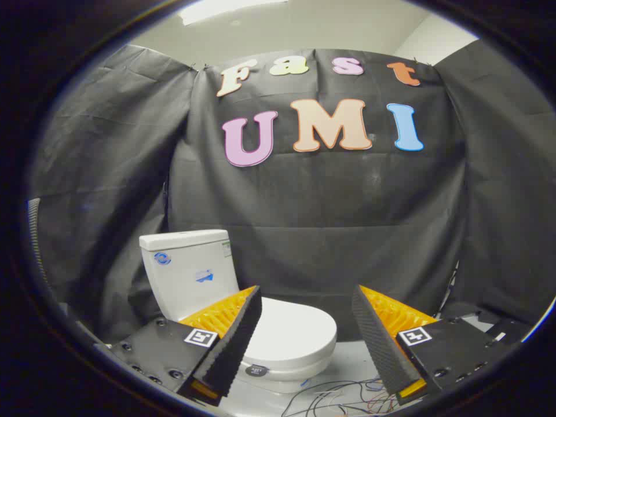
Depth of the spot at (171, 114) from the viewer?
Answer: I'd say 31.5 inches.
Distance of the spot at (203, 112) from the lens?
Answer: Roughly 34.9 inches.
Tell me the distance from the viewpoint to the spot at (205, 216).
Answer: It's 35.0 inches away.
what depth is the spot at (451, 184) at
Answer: The camera is 23.6 inches from the spot at (451, 184).
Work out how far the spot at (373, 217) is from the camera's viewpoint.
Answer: It's 27.9 inches away.
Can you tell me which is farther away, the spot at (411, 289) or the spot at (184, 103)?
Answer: It's the spot at (184, 103).
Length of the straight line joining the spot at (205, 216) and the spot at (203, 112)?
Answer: It comes to 26.2 inches.
